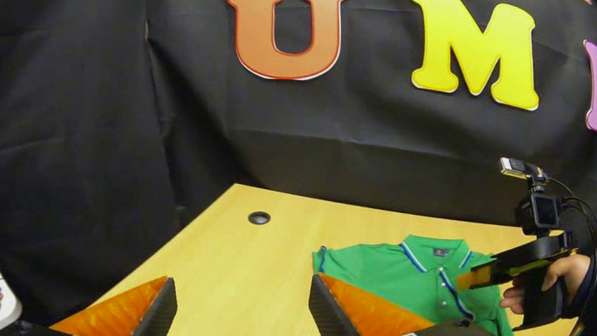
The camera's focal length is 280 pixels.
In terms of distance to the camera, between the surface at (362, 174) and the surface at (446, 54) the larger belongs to the surface at (362, 174).
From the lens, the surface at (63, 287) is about 52.0 cm away.
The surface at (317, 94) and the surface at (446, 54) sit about 33.8 cm from each other.
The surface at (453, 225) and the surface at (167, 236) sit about 86.4 cm from each other.
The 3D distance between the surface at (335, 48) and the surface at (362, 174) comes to 35.4 cm.
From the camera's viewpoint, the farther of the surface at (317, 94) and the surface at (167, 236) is the surface at (167, 236).
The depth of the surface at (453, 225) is 62.0 cm.
